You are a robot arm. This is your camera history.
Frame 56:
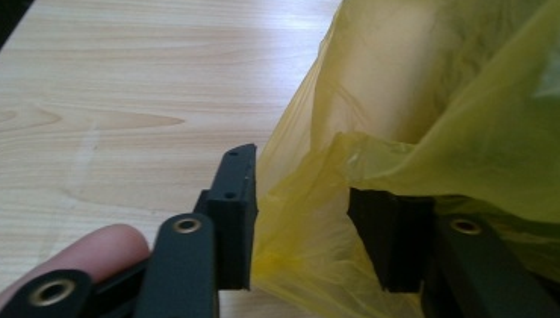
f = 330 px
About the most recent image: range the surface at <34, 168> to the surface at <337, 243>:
162 mm
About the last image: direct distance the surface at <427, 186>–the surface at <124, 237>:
68 mm
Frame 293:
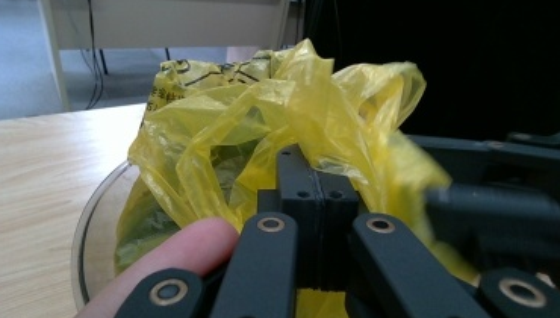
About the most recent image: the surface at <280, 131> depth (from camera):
128 mm
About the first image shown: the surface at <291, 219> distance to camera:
157 mm
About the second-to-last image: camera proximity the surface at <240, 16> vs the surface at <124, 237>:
the surface at <124, 237>
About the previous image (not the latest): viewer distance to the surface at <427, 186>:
75 mm
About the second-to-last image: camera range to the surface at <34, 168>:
173 mm
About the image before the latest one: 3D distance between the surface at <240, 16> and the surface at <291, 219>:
204 mm
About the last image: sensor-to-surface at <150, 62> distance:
2151 mm
